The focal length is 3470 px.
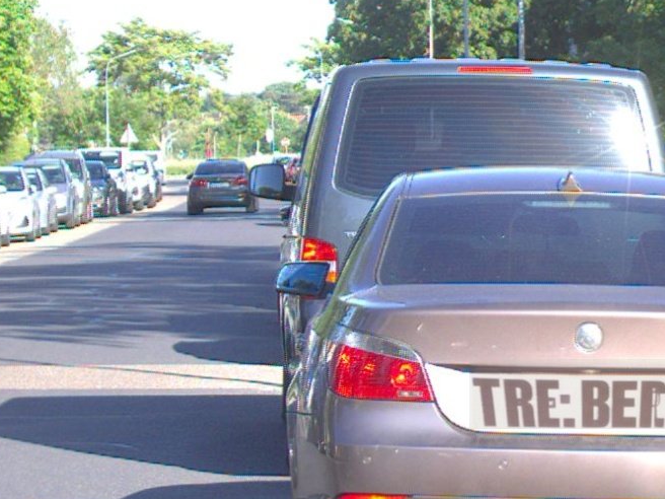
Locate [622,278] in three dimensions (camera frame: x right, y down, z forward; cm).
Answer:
(93, 9, 1107)

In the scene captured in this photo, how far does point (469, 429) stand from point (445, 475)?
157 mm

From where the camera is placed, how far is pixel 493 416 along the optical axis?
10.4 metres

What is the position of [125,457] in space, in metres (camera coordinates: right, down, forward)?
(-1.03, 1.03, 17.42)

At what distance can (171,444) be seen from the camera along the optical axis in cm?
1806

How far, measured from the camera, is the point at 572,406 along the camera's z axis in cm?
1049

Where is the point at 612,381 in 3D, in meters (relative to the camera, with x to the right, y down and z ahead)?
(0.83, 0.39, 10.24)

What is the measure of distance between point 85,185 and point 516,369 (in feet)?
211

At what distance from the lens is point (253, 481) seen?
1613 centimetres

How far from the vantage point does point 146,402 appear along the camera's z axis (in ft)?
69.6

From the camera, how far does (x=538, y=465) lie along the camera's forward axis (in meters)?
10.2

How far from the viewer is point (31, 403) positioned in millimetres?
21143

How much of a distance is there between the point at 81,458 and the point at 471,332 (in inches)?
279

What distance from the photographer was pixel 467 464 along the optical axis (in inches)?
404

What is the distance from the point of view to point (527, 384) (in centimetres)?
1013
